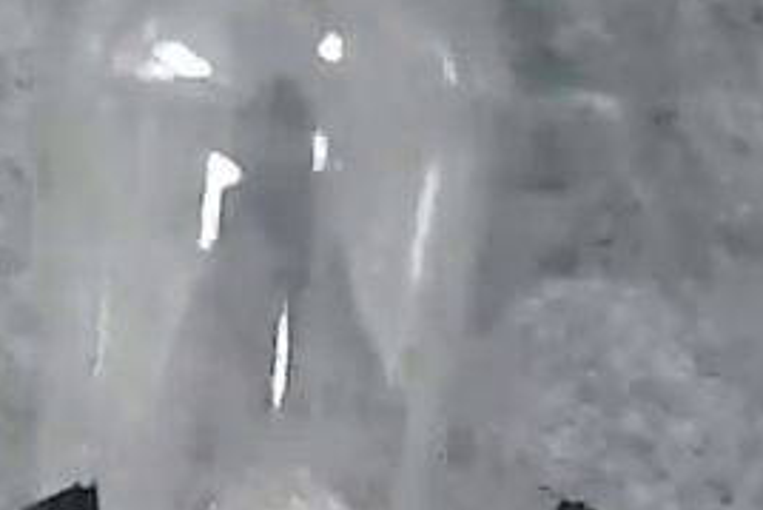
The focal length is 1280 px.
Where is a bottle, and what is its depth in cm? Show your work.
Position in the image: (260, 146)
Endpoints: (42, 244), (460, 313)
Span in the image = sqrt((460 - 42)^2 + (313 - 244)^2) = 424 px
Actual span: about 5.0 cm
Distance = focal length * actual span / span in the image = 1280 * 5.0 / 424 = 15.1 cm
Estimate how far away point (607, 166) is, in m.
0.144
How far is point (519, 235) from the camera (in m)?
0.148
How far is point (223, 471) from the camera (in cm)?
16.0
